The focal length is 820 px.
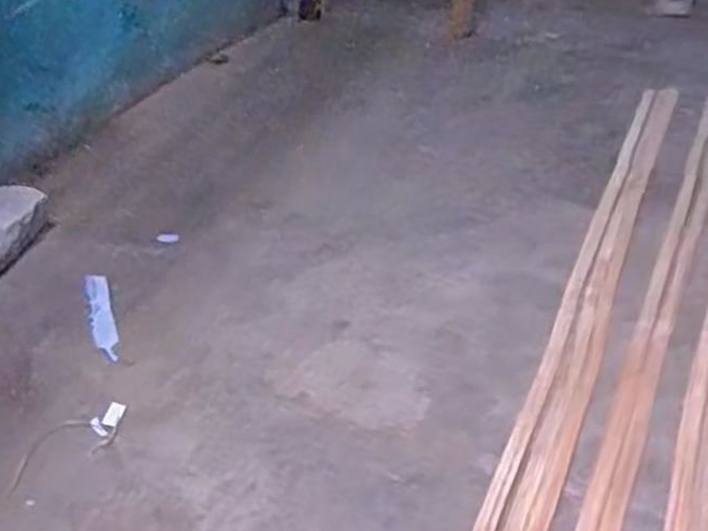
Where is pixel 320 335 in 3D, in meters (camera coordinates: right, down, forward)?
(-0.047, 0.095, 1.118)

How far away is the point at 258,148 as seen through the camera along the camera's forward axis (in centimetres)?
160.2

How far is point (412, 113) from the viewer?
1.788 metres

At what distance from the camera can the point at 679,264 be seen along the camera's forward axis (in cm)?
132.2

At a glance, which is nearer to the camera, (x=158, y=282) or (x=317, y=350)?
(x=317, y=350)

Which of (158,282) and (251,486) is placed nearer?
(251,486)

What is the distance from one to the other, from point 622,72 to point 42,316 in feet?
4.735

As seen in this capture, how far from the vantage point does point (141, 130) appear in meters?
1.592

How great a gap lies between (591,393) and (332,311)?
343 millimetres

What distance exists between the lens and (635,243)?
137.1cm

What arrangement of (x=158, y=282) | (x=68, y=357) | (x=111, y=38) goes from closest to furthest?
(x=68, y=357), (x=158, y=282), (x=111, y=38)

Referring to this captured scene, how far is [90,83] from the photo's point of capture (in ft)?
4.945

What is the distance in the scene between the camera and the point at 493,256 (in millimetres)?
1313

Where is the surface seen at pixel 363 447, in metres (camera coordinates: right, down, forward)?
(0.009, 0.209, 0.959)

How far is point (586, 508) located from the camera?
0.908m

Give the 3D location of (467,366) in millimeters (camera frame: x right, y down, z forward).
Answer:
(135, 124, 1052)

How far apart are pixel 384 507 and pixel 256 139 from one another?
94.1 cm

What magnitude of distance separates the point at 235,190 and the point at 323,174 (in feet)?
0.560

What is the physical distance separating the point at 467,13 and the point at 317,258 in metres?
1.202

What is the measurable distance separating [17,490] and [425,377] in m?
0.512

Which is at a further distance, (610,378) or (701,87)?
(701,87)

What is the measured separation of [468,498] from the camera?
895 mm

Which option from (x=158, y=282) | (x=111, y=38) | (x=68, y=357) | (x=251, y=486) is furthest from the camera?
(x=111, y=38)
